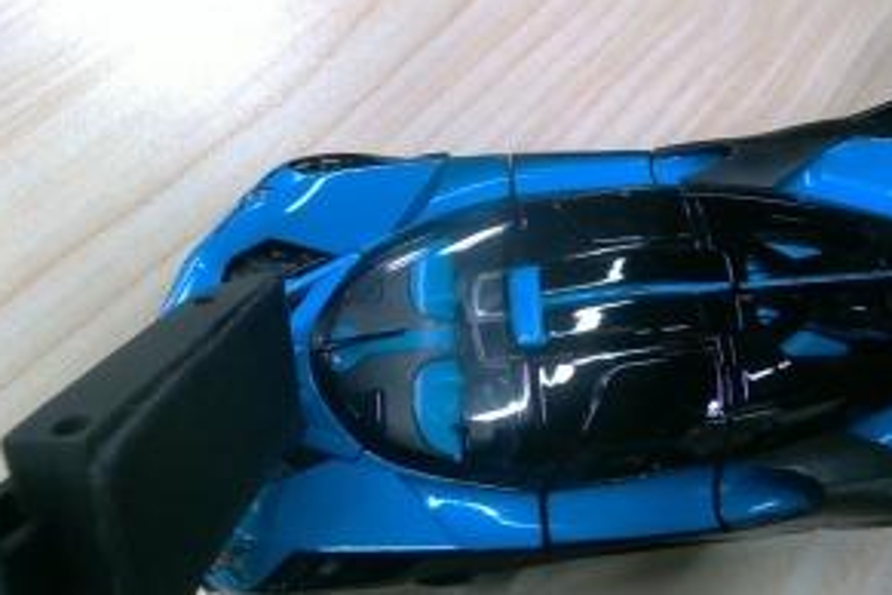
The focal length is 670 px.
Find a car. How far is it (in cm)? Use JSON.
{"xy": [608, 335], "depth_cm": 8.7}
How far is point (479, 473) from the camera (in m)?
0.088
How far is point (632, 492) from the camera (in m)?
0.088
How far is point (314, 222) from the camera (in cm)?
10.4
